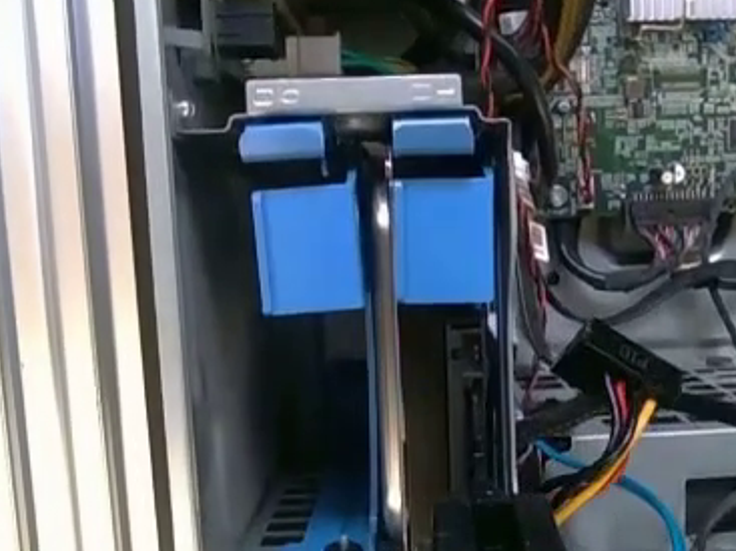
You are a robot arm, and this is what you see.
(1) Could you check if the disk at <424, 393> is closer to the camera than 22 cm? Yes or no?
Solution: yes
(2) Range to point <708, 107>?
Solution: 29.3 cm
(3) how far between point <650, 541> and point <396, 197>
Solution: 13.5 cm
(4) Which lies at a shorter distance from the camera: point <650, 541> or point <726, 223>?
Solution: point <650, 541>
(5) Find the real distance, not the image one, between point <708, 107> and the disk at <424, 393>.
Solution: 18.9 cm
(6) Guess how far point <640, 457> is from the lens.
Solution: 22.4 cm
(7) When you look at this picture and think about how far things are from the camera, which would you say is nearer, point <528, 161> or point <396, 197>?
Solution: point <396, 197>
